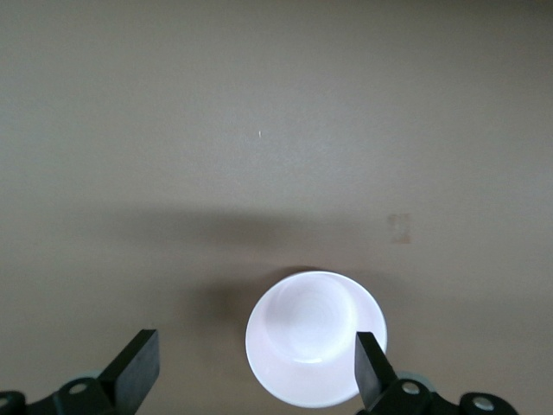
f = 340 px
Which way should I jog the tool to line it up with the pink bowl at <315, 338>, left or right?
Easy: right.

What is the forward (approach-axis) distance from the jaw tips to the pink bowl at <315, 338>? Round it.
Something like 15 cm.

